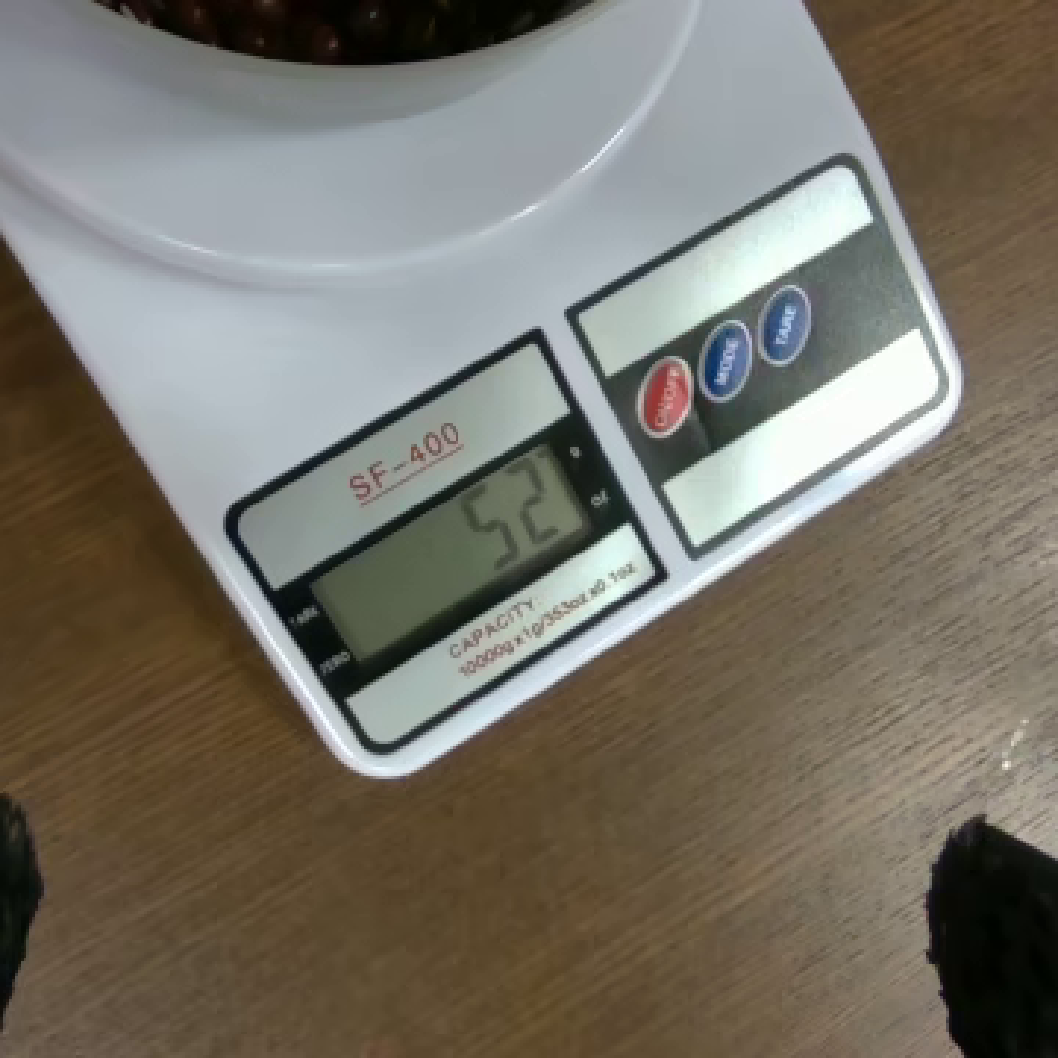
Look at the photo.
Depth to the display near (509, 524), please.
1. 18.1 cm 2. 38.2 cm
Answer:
1
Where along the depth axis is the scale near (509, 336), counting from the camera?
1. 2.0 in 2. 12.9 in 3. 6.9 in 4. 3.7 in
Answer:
3
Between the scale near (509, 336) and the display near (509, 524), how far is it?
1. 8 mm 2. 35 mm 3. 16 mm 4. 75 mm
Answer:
2
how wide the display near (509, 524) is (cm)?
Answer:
1.8 cm
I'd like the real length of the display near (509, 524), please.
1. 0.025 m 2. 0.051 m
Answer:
2
